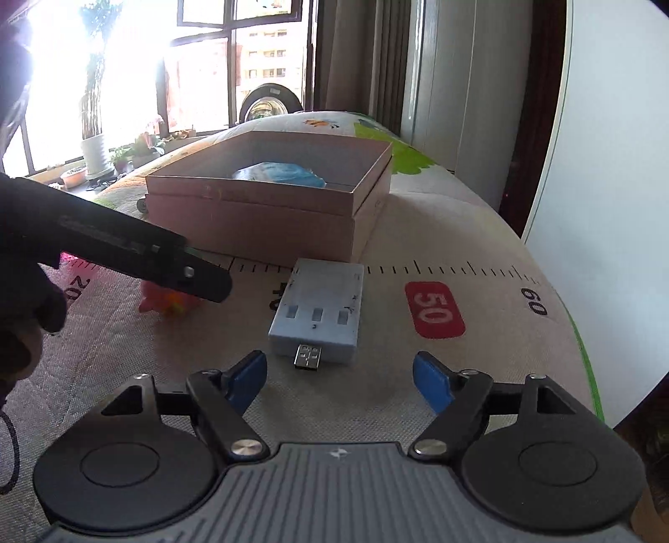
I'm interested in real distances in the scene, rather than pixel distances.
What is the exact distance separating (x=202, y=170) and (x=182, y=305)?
0.18 m

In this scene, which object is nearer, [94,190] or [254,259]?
[254,259]

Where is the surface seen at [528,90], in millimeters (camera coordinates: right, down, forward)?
(524, -527, 619)

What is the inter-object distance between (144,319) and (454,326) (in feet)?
0.70

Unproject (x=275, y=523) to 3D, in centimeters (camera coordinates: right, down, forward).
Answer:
(-1.0, 3.8, 3.7)

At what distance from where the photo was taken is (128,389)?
2.72 inches

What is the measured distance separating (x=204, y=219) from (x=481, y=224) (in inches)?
11.44

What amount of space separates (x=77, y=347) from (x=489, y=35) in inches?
36.11

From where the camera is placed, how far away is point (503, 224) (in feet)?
1.12

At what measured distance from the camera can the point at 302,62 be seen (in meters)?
2.10

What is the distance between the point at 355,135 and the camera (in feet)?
1.81

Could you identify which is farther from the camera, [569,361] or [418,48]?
[418,48]

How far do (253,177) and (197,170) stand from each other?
0.227 ft

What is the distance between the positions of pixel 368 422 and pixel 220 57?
116.57 inches

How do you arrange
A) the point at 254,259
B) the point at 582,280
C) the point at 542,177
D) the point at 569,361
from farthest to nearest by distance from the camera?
the point at 542,177 → the point at 582,280 → the point at 254,259 → the point at 569,361

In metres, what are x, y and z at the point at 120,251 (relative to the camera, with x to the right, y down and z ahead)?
(-0.087, -0.012, 0.103)

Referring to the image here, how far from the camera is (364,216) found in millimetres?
246

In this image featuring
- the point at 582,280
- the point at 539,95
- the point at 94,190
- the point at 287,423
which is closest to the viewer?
the point at 287,423

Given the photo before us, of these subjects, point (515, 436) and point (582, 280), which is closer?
point (515, 436)

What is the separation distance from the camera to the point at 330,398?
0.15m

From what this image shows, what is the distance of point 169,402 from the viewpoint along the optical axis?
0.234 feet

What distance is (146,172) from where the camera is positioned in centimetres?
43.7

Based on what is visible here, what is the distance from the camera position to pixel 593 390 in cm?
15.9
